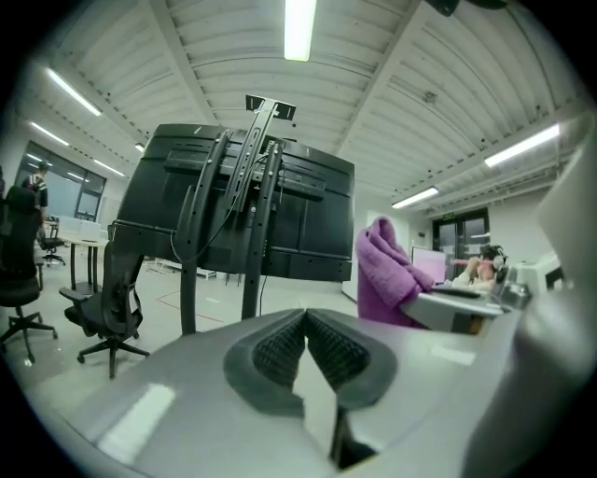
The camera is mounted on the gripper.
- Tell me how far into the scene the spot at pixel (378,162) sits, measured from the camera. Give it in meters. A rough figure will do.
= 2.14
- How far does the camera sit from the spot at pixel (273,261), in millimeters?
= 540
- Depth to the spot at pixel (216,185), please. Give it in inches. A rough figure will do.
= 19
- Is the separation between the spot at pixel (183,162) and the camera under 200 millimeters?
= No
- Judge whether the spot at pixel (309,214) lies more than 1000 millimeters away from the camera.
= No
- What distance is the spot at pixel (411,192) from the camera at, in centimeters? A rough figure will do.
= 263
